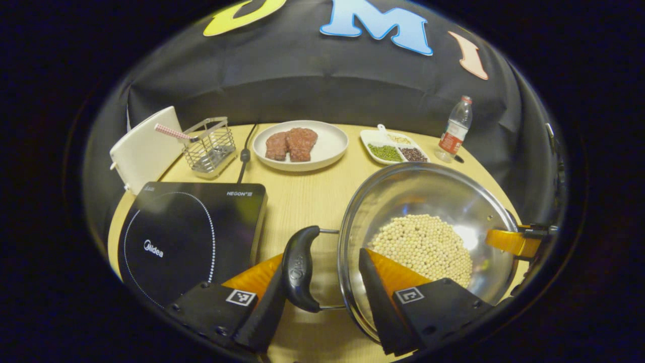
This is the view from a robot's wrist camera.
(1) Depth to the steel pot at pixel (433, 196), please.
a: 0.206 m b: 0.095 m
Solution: a: 0.206 m
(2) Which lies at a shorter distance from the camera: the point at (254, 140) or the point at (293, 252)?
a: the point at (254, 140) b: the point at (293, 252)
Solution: b: the point at (293, 252)
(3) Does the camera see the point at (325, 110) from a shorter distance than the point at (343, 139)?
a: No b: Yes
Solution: a: No
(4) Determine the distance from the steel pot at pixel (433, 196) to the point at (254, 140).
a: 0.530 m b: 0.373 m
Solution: b: 0.373 m
